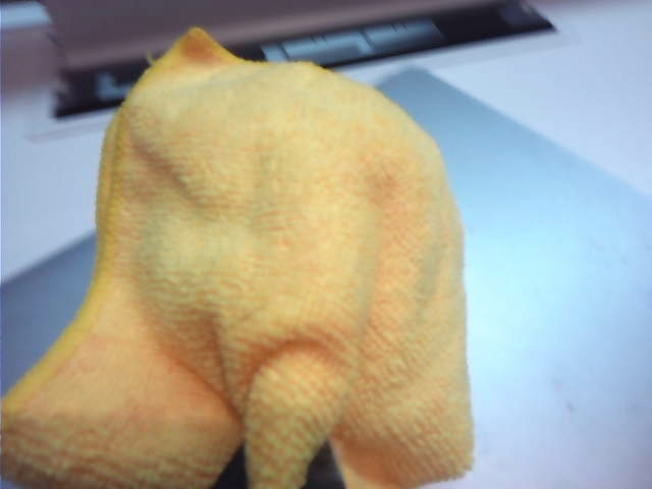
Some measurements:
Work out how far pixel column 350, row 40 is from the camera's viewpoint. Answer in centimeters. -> 35.8
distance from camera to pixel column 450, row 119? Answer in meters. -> 0.262
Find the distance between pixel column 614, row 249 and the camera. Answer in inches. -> 8.2
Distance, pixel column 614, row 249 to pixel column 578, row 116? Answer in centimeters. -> 12.4
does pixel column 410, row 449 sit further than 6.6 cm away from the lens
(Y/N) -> Y
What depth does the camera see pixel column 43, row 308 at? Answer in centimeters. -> 18.8
